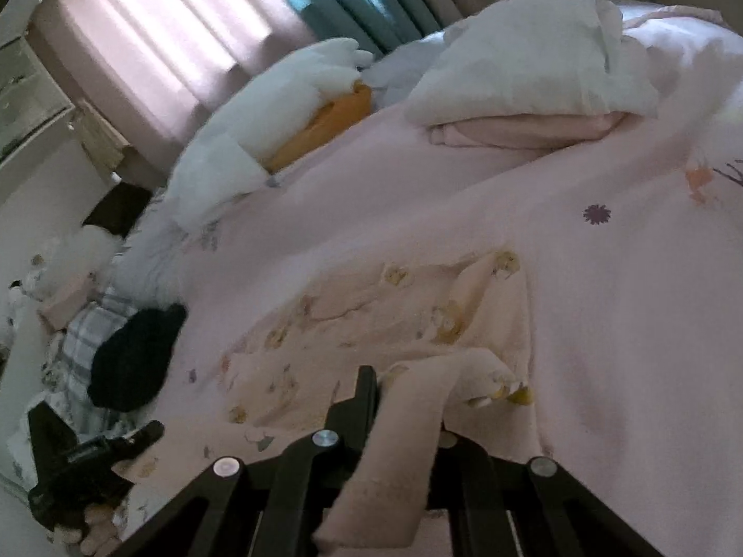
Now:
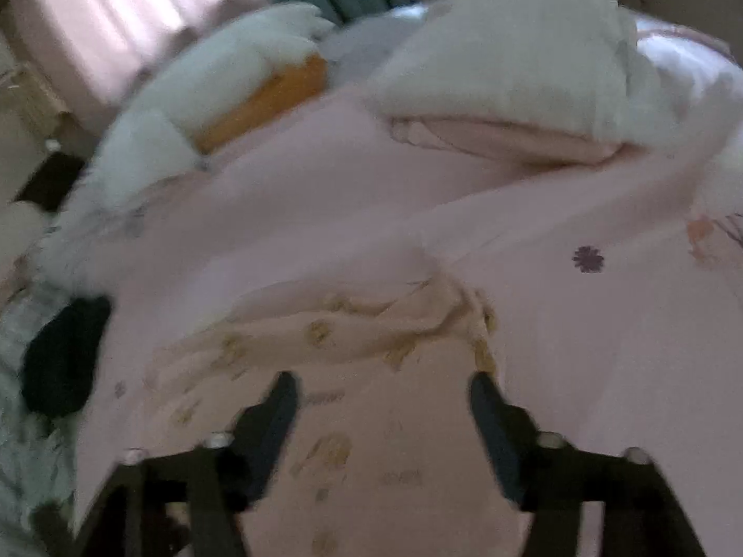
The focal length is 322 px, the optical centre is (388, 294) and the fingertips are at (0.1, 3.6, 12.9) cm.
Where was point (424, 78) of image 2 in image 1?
[449, 88]
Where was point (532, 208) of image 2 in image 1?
[546, 180]
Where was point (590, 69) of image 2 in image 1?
[572, 56]
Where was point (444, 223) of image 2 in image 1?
[475, 203]
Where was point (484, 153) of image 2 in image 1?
[506, 145]
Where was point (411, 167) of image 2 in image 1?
[448, 164]
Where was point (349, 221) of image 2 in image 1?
[400, 213]
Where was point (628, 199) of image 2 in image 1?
[628, 161]
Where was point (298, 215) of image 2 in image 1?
[357, 214]
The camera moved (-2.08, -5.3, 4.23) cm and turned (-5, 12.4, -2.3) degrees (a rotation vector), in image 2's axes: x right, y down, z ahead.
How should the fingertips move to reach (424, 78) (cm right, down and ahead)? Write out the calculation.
Same point in image 1: (449, 88)
Lens distortion: too large to triangulate
Depth ~ 23.7 cm
Right of the camera ~ 3.1 cm
Down from the camera ~ -19.2 cm
From the fingertips = (right, down, depth) - fingertips = (3.1, -19.2, 23.7) - (0.1, 3.6, 12.9) = (3.0, -22.8, 10.8) cm
Between the fingers? no
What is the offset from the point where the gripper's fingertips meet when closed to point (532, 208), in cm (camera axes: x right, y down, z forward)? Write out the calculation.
Same point in image 1: (546, 180)
Lens distortion: too large to triangulate
Depth ~ 22.3 cm
Right of the camera ~ 11.1 cm
Down from the camera ~ -6.6 cm
From the fingertips = (right, down, depth) - fingertips = (11.1, -6.6, 22.3) - (0.1, 3.6, 12.9) = (11.0, -10.2, 9.4) cm
Between the fingers? no
